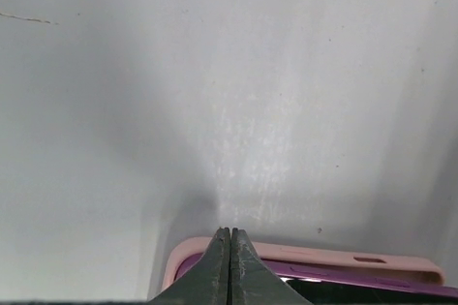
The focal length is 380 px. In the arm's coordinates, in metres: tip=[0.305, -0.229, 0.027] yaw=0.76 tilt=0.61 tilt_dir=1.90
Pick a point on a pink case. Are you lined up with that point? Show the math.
Pink case: pixel (412, 269)
Spot straight below the gripper: (218, 221)
Offset right in the image: about 0.101 m
Offset up in the image: about -0.036 m
Image right, in the arm's axes = (cos(yaw), sin(yaw)) = (cos(0.76), sin(0.76)) = (0.725, 0.689)
Image up, in the arm's axes = (-sin(yaw), cos(yaw)) = (-0.689, 0.725)
Move = offset right * image right + offset up * image up = 0.101 * (0.725, 0.689) + (-0.036) * (-0.689, 0.725) = (0.098, 0.043) m
Goal = tip + move = (0.305, -0.229) + (0.098, 0.043) = (0.403, -0.186) m
Length of the move = sqrt(0.098^2 + 0.043^2) = 0.107 m
Lined up (within 0.02 m)? 0.107 >= 0.02, so no
